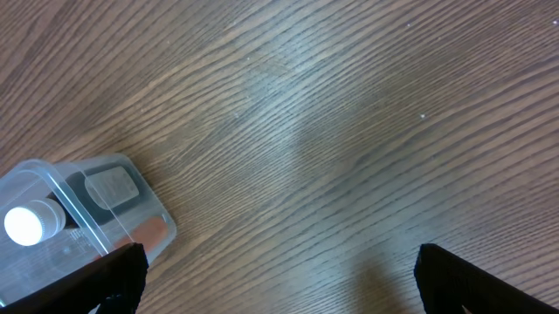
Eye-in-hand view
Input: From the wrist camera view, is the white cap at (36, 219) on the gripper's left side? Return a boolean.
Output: True
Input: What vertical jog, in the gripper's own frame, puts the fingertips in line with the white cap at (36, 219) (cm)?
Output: Down by 5.2 cm.
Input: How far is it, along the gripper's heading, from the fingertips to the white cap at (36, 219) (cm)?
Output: 8.8 cm.
